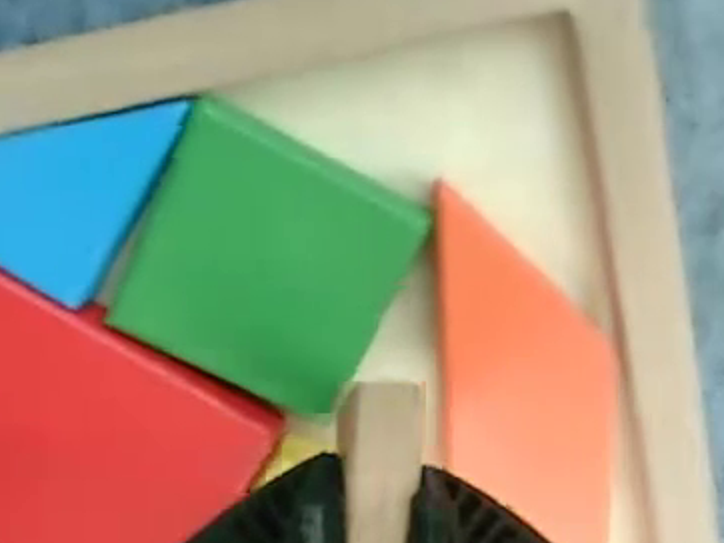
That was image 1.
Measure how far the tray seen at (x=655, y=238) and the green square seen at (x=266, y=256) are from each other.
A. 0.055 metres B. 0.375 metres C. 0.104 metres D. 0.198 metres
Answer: A.
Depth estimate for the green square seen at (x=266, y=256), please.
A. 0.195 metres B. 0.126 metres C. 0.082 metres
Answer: B.
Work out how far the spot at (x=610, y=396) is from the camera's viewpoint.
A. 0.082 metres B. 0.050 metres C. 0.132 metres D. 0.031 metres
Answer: C.
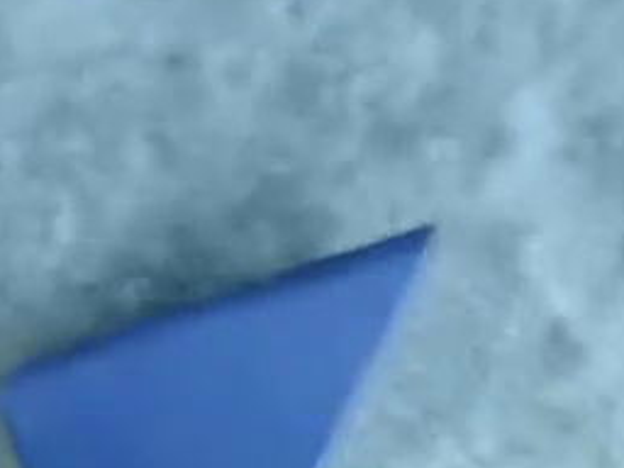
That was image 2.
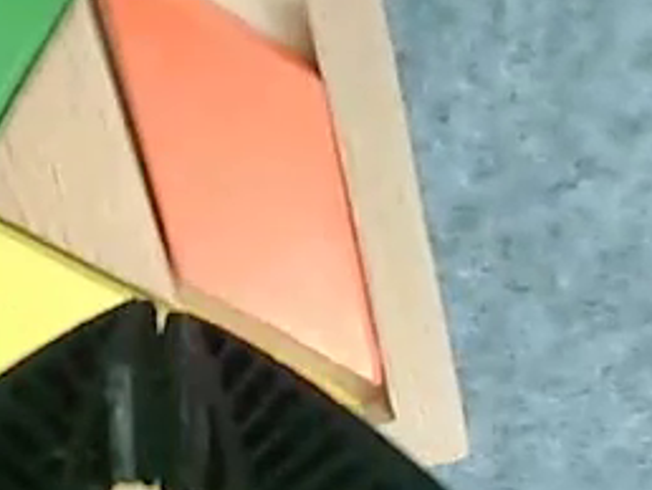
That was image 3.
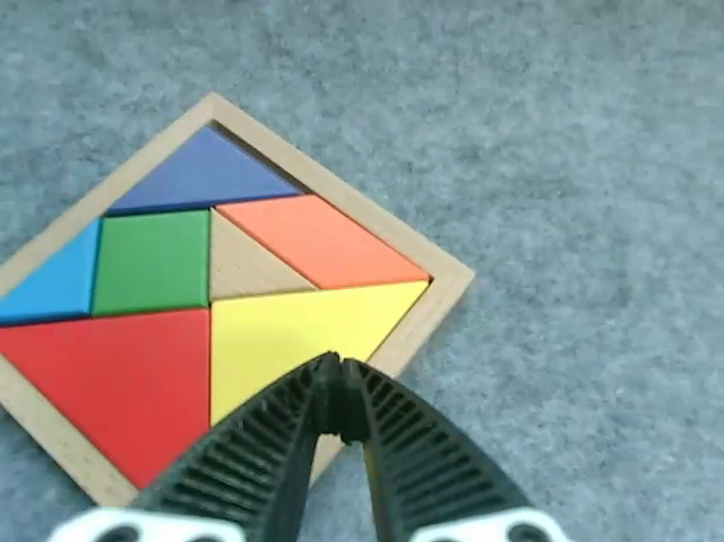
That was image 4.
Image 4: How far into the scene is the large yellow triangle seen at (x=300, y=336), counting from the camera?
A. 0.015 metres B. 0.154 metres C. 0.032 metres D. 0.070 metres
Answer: B.
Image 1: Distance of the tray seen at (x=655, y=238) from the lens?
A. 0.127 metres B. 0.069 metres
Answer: A.
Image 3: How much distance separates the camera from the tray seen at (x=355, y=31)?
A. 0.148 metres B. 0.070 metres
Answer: A.
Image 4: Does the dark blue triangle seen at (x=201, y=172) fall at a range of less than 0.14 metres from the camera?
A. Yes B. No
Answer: B.
